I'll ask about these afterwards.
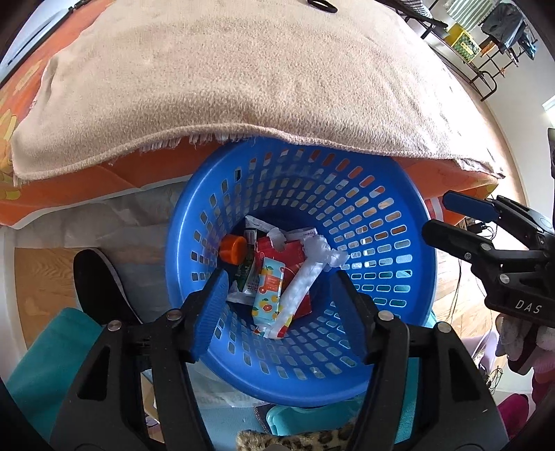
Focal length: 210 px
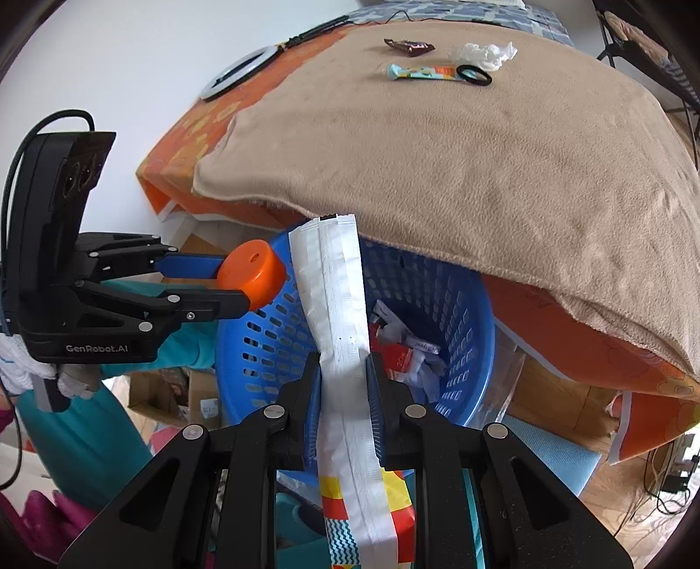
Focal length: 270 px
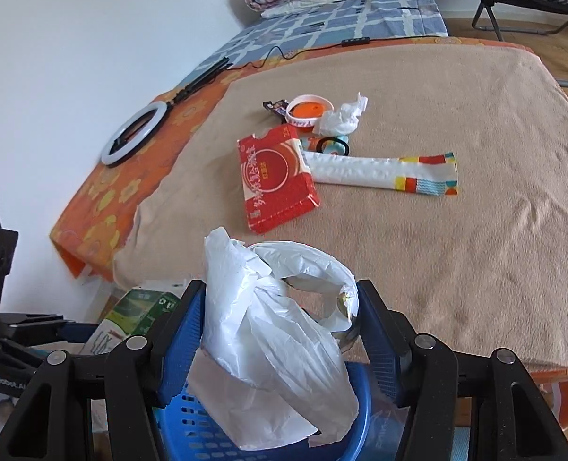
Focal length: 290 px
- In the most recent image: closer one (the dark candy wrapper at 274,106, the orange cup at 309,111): The orange cup
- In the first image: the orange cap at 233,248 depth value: 30.8 centimetres
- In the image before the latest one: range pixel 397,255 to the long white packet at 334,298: 17.7 centimetres
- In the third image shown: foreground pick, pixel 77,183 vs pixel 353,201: Pixel 353,201
